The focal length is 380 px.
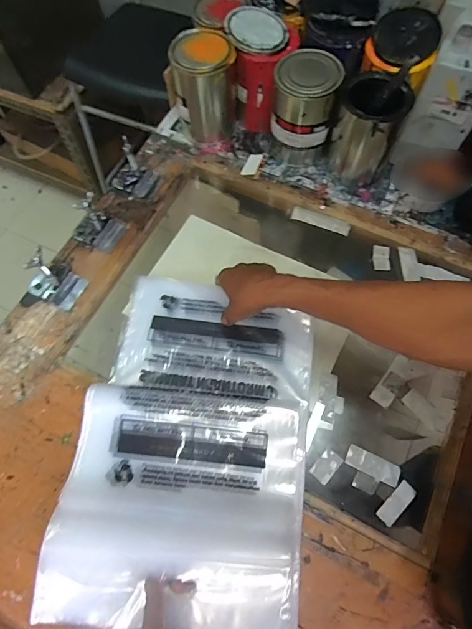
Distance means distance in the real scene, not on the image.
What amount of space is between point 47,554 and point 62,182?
1.419 metres

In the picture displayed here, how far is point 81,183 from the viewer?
4.862 feet

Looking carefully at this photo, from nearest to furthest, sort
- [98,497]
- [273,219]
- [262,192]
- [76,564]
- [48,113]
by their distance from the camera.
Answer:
[76,564], [98,497], [262,192], [273,219], [48,113]

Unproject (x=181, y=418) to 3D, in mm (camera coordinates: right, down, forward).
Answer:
(-73, 140, 517)

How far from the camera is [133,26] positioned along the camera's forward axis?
1182 millimetres

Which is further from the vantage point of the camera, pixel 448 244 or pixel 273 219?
pixel 273 219

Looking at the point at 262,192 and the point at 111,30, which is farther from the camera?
the point at 111,30

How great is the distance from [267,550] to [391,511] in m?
0.169

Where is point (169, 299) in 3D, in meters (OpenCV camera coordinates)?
(-0.104, -0.023, 0.603)

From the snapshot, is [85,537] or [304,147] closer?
[85,537]

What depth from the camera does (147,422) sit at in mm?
518

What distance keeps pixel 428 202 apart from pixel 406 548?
0.512 meters

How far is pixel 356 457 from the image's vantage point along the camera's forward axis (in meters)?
0.516

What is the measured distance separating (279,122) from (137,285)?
35.8 centimetres

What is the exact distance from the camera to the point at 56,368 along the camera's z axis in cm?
57.3

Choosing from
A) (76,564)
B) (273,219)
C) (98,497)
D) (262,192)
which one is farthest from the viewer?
(273,219)

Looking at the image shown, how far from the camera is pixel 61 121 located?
1.147m

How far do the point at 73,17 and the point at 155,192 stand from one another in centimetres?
82.6

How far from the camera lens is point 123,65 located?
4.147ft

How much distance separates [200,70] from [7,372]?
549 mm

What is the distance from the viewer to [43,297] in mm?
608

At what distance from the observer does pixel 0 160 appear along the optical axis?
62.93 inches

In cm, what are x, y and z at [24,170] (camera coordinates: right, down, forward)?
(-86.7, -59.1, 157.9)
